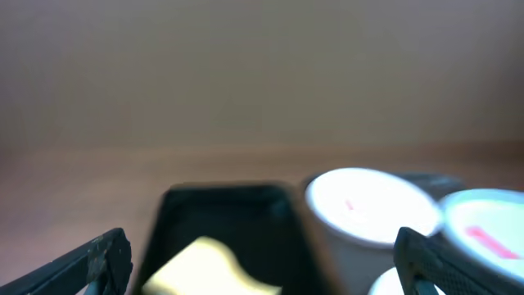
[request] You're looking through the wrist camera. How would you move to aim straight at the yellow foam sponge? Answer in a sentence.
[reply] Adjust 60 millimetres left and 155 millimetres down.
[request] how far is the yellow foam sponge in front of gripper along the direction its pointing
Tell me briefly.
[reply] Estimated 113 millimetres.
